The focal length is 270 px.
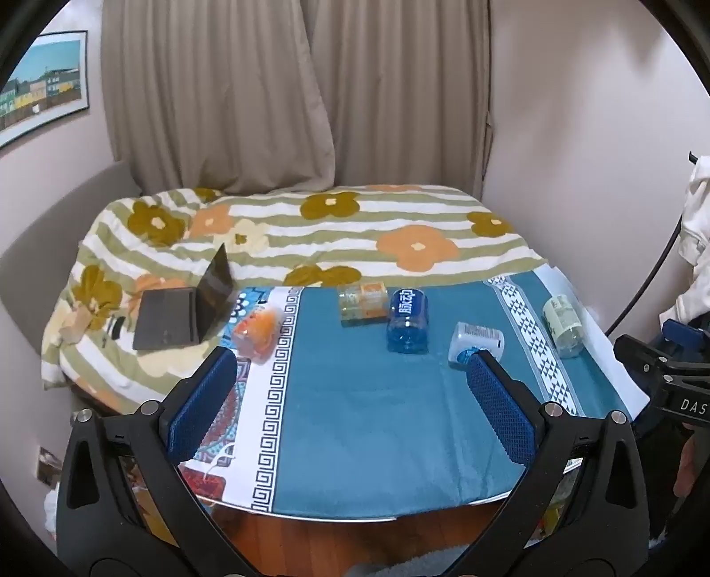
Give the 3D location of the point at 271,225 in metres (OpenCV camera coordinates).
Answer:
(-0.345, -0.196, 1.105)

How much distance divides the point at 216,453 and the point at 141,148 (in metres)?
1.634

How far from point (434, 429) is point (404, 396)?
0.067 meters

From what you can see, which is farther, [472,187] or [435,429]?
[472,187]

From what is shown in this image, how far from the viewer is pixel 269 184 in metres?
1.421

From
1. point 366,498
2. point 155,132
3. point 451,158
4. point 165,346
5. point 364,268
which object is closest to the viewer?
point 366,498

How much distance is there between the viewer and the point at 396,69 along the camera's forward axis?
112.2 centimetres

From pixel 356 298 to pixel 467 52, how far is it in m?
1.534

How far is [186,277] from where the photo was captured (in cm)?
87.0

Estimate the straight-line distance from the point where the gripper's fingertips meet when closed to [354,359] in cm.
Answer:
29.2

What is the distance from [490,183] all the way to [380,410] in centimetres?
148.0

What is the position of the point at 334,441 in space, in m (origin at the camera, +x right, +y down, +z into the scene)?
(-0.024, 0.216, 0.300)

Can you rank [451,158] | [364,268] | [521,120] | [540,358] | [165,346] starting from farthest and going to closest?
[451,158] > [521,120] > [364,268] > [165,346] > [540,358]

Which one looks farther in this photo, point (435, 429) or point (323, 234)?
point (323, 234)

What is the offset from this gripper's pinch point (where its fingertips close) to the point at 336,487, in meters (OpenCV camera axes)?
(-0.020, 0.220, 0.120)

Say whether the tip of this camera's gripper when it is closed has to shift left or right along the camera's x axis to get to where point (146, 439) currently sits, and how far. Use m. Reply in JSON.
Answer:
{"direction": "left", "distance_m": 0.058}

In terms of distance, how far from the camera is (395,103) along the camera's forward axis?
4.088ft

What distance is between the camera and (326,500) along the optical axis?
23.5cm

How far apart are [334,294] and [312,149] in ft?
3.334

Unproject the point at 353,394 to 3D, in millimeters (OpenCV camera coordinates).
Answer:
(0, 172, 358)

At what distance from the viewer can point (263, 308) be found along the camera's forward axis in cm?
41.3

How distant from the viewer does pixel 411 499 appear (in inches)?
9.15

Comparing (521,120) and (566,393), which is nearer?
(566,393)

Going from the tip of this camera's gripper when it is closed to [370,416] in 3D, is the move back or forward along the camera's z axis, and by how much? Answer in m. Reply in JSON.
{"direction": "forward", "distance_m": 0.199}

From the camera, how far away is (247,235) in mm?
1067

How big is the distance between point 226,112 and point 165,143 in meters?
0.401

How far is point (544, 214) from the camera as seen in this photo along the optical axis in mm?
991
